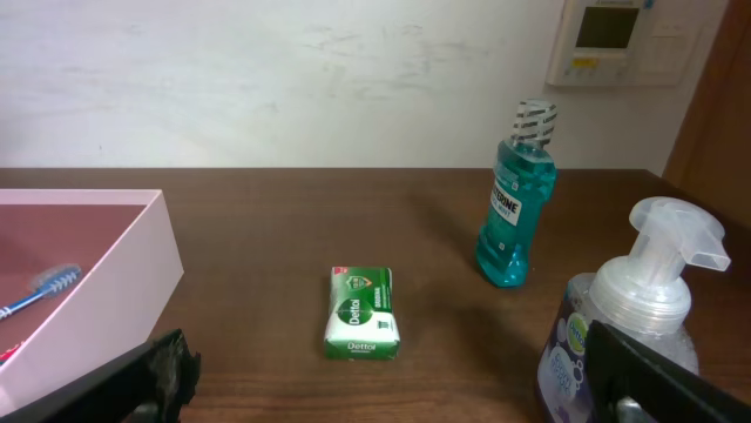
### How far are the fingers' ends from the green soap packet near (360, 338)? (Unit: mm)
About 199 millimeters

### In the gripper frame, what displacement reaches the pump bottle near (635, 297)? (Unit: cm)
Right by 13.4 centimeters, down by 4.9 centimeters, forward by 8.5 centimeters

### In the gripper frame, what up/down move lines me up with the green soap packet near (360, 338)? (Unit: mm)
Down by 134 millimeters

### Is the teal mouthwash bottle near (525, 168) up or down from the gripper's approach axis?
Down

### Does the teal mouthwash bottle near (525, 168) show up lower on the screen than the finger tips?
No

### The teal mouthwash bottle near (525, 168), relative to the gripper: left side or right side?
Right

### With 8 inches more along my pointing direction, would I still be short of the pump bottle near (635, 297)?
No

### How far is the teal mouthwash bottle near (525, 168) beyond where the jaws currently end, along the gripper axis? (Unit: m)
About 0.243 meters

